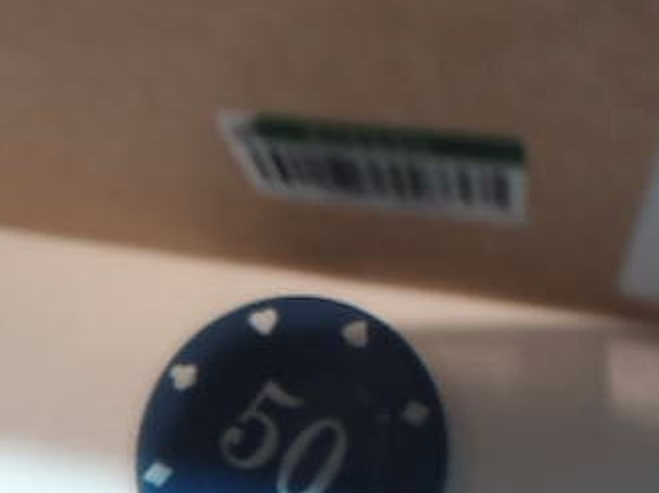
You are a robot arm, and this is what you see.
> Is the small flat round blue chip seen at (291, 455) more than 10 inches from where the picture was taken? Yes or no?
No
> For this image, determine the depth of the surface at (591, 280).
3.9 inches
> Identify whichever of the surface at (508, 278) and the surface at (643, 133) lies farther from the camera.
The surface at (508, 278)
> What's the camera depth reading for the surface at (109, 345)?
4.8 inches
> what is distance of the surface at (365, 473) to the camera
4.3 inches
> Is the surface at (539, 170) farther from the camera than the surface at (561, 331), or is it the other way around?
The surface at (561, 331)
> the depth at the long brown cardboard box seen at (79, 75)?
3.2 inches
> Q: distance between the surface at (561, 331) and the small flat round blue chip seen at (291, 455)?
1.4 inches
